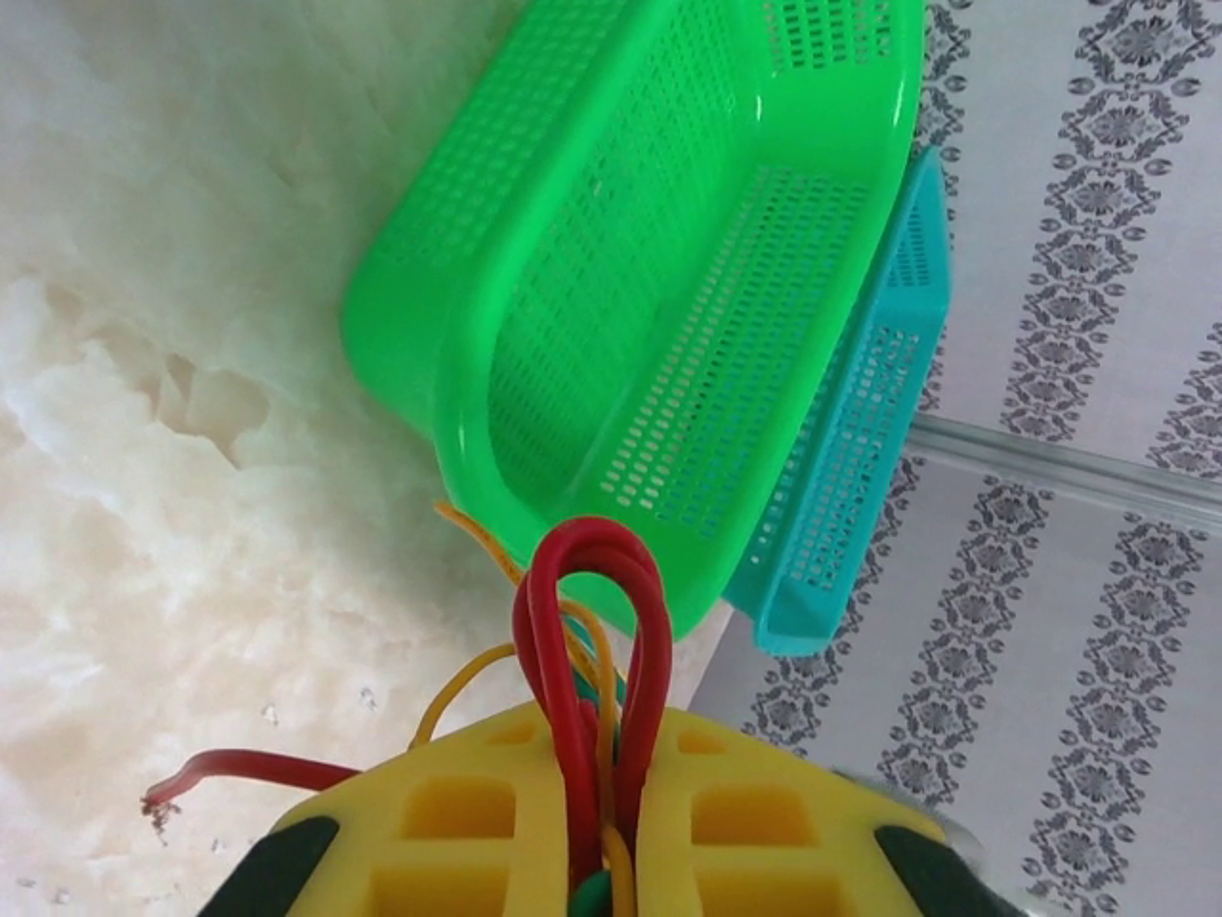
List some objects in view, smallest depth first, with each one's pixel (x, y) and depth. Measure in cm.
- green plastic basket: [623, 281], 40.8 cm
- blue plastic basket: [797, 574], 68.8 cm

